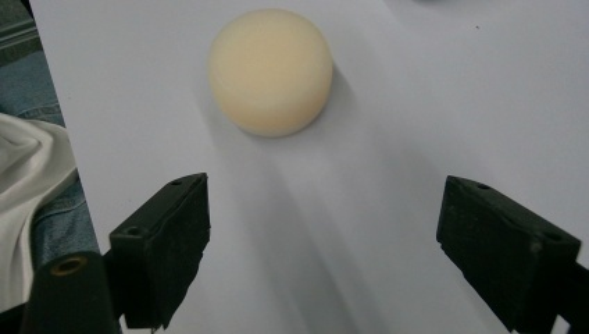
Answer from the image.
1. What distance is there between point (92, 68) and point (548, 216) in meters?
~0.280 meters.
2. point (92, 68) further from lens than point (548, 216)
Yes or no?
Yes.
3. From the camera, how far is point (289, 73) in meters?
~0.150 meters.
4. quick check: point (386, 45) or point (56, 137) closer to cam?
Point (386, 45).
5. Tell me the distance between the camera and point (511, 88). Measure in meters.
~0.178 meters.
6. In this photo, does point (557, 164) lie less than 0.09 meters from the point the shot was taken from? Yes or no?
No.
